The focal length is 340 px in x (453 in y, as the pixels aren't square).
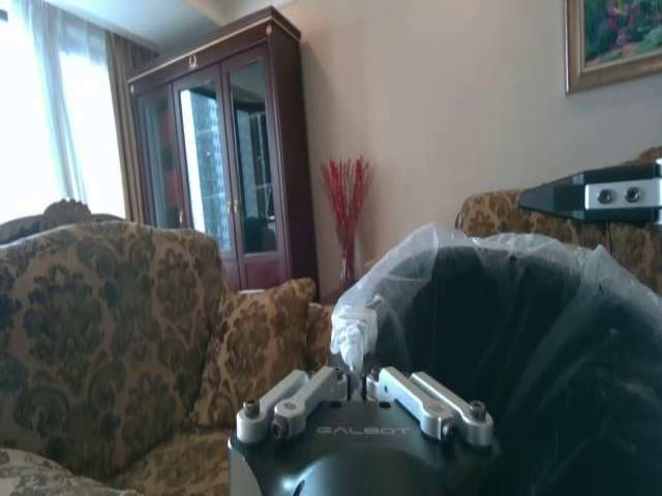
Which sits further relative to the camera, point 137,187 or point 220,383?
point 137,187

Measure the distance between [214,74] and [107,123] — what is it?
116.7 centimetres

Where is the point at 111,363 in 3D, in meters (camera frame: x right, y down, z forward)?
(-0.642, 0.248, 0.961)

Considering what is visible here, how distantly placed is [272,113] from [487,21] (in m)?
1.483

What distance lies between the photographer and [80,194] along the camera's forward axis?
267.9 centimetres

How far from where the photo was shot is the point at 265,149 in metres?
2.421

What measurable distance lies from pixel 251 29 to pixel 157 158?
1.275 meters

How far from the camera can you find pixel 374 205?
2.517 m

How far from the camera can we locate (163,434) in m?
1.048

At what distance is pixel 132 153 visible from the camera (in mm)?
3016

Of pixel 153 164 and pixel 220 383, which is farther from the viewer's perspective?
pixel 153 164

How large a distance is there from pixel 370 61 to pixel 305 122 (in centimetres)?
61.2

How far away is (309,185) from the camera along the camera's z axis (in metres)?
2.688

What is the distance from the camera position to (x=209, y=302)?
1.321 meters

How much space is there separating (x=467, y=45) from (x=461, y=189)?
27.68 inches

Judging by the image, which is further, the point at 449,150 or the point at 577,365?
the point at 449,150

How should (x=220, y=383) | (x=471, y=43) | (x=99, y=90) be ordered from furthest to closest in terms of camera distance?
1. (x=99, y=90)
2. (x=471, y=43)
3. (x=220, y=383)

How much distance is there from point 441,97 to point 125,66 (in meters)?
2.763

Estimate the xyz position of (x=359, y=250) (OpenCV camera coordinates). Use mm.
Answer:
(194, 10, 2586)

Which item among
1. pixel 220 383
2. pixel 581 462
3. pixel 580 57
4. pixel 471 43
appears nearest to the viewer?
pixel 581 462

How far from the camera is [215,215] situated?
105.16 inches

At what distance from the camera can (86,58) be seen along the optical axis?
283.3 cm

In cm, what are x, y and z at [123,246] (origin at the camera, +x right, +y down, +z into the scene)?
(-68.6, -0.5, 109.1)
